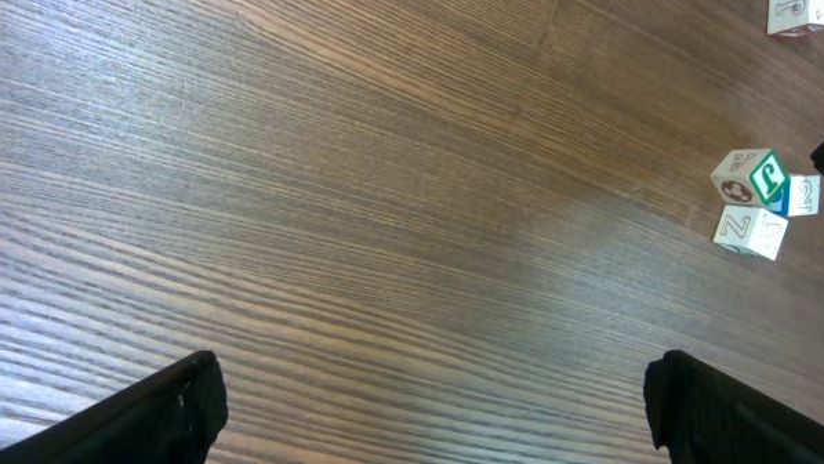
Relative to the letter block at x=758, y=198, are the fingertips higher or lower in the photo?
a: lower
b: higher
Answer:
a
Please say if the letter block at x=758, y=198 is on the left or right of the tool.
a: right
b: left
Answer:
a
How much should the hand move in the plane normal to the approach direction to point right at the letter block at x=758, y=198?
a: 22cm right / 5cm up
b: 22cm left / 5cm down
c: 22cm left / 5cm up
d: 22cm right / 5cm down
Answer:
d
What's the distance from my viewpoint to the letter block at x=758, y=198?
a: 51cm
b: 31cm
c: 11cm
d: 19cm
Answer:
b
